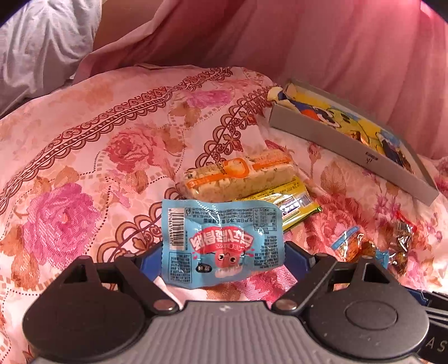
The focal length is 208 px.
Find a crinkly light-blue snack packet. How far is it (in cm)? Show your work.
Position in the image: (224, 238)
Edge pixels: (222, 282), (223, 202)
Size in pixels = √((223 - 222)² + (282 - 202)²) = 80 px
Real size ≈ 5.8 cm
Distance from the camera = focal length × real size / size in pixels = 208 × 5.8 / 80 = 15.1 cm
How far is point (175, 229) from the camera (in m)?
0.138
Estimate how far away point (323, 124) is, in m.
0.260
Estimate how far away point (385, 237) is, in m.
0.251
